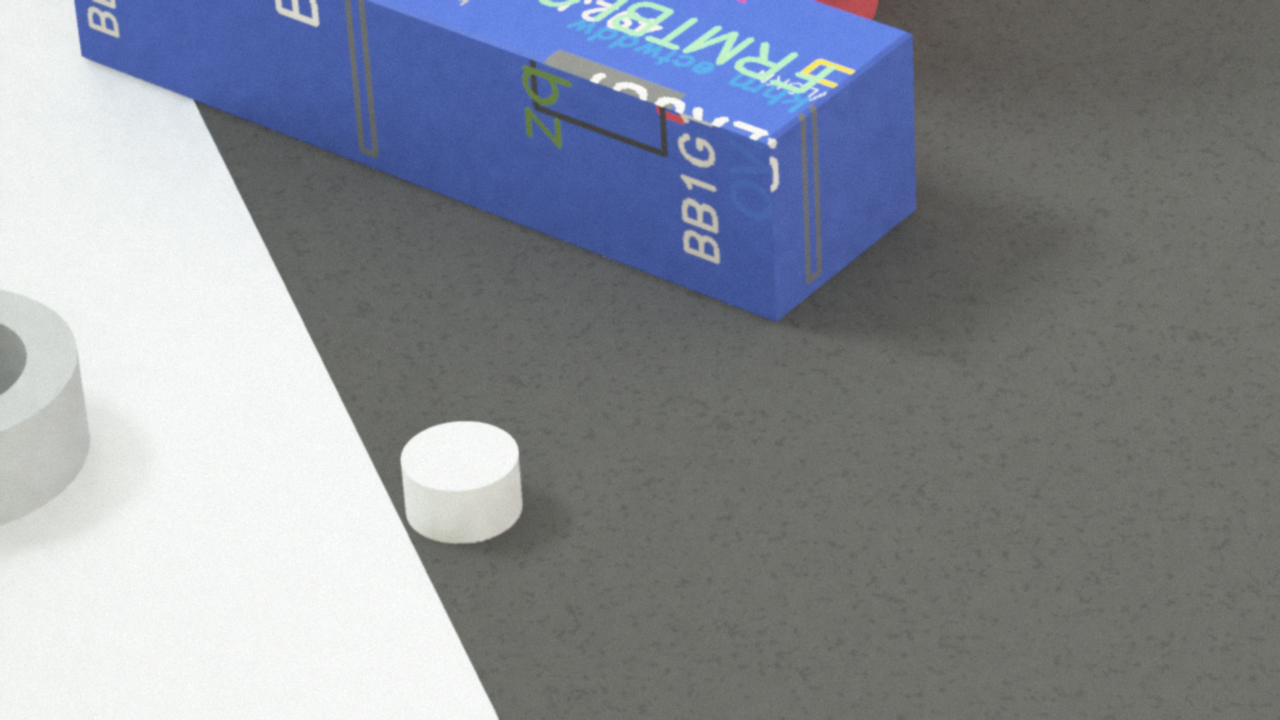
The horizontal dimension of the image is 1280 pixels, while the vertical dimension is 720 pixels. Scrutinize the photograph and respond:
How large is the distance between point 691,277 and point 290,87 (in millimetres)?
96

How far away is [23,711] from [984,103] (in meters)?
0.24

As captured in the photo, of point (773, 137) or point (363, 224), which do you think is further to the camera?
point (363, 224)

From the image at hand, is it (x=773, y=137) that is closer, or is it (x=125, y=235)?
(x=773, y=137)

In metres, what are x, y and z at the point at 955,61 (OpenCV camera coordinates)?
(0.062, -0.058, 0.940)

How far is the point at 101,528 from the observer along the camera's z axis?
82.7cm

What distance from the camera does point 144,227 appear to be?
90.5 cm

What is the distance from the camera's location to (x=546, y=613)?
80.1 centimetres

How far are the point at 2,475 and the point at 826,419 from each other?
144mm

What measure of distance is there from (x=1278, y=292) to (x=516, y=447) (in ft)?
0.48

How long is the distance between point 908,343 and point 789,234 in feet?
0.10

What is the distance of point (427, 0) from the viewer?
0.89 m

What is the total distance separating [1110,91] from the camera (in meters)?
0.93

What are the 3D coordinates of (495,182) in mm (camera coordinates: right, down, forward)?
(-27, -33, 896)

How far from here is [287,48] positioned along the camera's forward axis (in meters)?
0.92

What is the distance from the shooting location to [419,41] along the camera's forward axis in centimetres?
89.0

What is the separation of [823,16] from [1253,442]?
0.382ft

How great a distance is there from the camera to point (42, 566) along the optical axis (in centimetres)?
81.9

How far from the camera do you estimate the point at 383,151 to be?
0.91m

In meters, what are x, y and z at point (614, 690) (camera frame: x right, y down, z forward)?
(-0.004, 0.054, 0.783)
